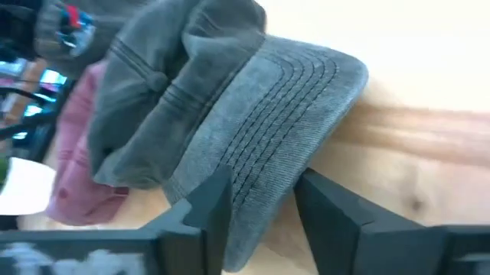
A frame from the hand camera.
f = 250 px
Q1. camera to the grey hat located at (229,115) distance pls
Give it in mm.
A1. around 126 mm

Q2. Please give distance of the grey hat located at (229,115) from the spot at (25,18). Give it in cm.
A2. around 56.0 cm

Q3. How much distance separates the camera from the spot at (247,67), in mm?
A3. around 135 mm

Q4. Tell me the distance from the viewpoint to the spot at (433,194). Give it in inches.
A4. around 4.5 in

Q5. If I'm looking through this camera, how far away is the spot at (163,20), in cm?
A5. around 15.6 cm

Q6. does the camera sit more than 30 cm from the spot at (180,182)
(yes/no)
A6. no

